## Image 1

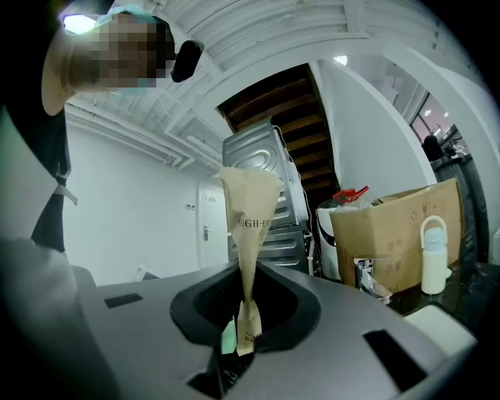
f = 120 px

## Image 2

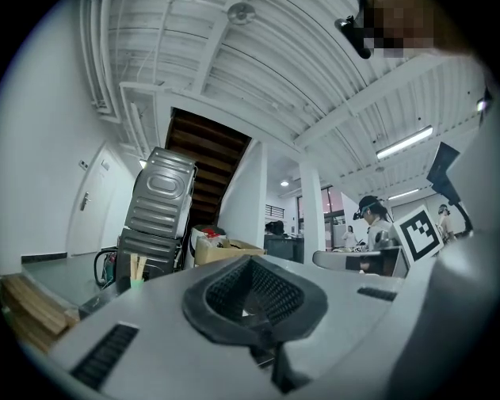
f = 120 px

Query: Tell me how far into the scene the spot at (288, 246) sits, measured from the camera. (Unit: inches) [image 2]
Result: Around 63.2 in.
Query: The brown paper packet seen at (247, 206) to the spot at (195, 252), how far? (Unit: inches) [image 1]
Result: Close to 95.8 in.
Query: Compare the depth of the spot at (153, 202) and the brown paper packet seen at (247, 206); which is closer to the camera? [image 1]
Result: The brown paper packet seen at (247, 206) sits closer.
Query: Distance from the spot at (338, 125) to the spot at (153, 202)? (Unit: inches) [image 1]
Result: Somewhere around 115.4 in.
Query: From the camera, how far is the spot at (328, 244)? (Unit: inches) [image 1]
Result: The spot at (328, 244) sits about 40.4 in away.
